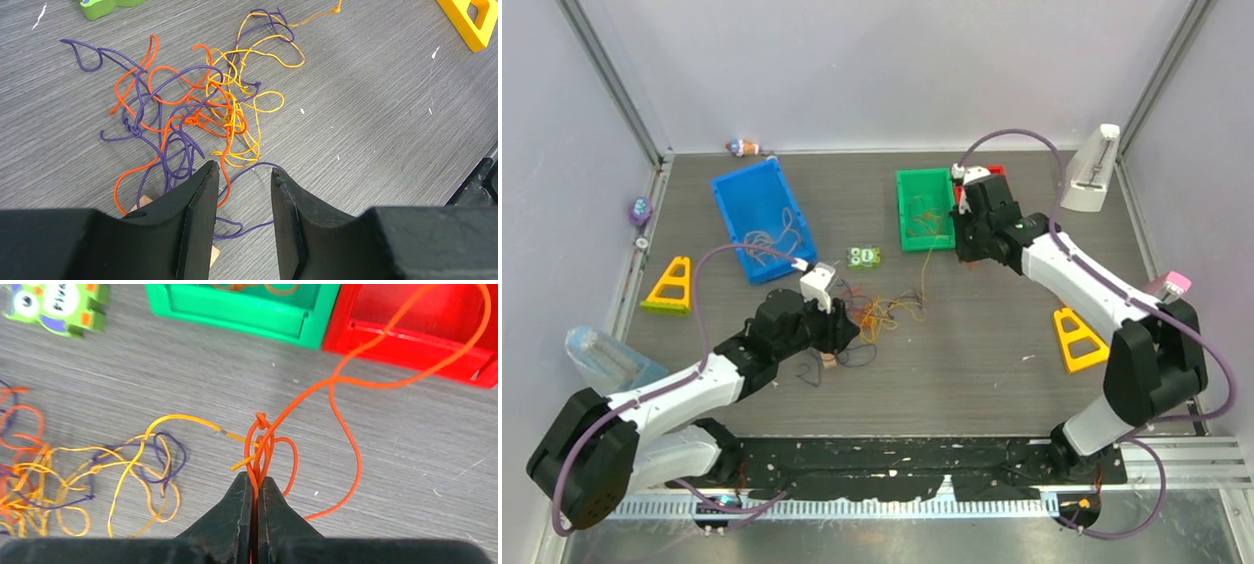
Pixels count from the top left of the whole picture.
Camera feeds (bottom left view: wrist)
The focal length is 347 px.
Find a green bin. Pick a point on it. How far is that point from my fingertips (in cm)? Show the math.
Where the fingertips would meet: pixel (254, 481), depth ≈ 14.9 cm
Green bin: pixel (241, 306), depth ≈ 22.3 cm
Forward = object depth - fingertip depth = 22.3 - 14.9 = 7.4 cm
Right of the fingertips ≈ -1.0 cm
Down from the fingertips ≈ -10.5 cm
Straight-line distance = sqrt(forward^2 + right^2 + down^2) = sqrt(7.4^2 + (-1.0)^2 + (-10.5)^2) = 12.9 cm
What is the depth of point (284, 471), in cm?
28.1
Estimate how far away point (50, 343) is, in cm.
27.9
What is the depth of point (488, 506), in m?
0.28
